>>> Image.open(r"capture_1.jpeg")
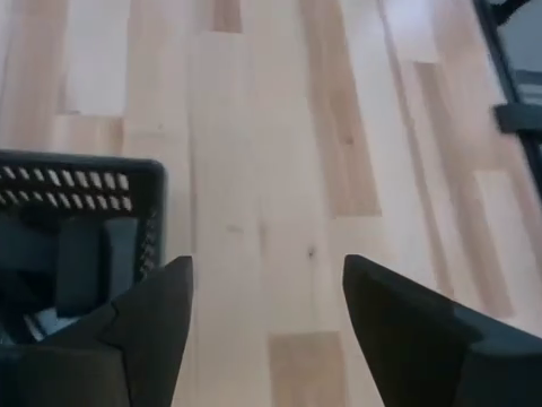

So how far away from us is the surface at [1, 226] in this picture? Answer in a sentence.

Looking through the camera, the surface at [1, 226] is about 16.3 centimeters away.

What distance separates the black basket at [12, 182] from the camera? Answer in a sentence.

The depth of the black basket at [12, 182] is 17.6 centimeters.

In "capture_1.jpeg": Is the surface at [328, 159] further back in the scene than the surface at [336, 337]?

yes

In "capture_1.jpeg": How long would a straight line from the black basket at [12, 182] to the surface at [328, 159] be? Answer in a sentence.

Between the black basket at [12, 182] and the surface at [328, 159], the distance is 20.0 centimeters.

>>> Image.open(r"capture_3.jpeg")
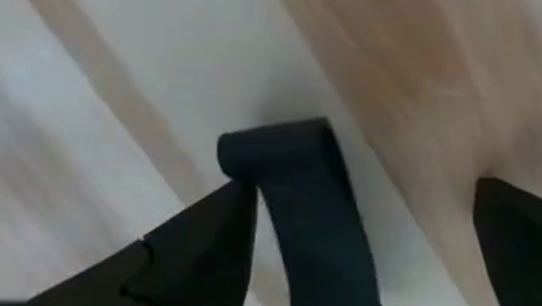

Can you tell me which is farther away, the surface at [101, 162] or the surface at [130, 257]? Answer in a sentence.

Of the surface at [101, 162] and the surface at [130, 257], the more distant from the viewpoint is the surface at [101, 162].

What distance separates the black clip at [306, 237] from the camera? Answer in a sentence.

Along the camera's viewing axis, the black clip at [306, 237] is 10.5 centimeters out.

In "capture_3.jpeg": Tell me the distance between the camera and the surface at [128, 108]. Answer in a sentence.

The camera is separated from the surface at [128, 108] by 10.9 centimeters.

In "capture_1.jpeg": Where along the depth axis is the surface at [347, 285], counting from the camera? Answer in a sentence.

Looking through the camera, the surface at [347, 285] is about 10.6 centimeters away.

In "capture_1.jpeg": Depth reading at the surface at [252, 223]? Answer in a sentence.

The estimated depth of the surface at [252, 223] from the camera is 24.1 centimeters.

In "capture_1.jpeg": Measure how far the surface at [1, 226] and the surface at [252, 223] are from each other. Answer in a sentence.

The distance of the surface at [1, 226] from the surface at [252, 223] is about 14.0 centimeters.

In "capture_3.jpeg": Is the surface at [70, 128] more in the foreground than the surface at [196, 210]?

no

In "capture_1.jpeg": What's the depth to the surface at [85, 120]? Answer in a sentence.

The surface at [85, 120] appears at a camera distance of 23.5 centimeters.

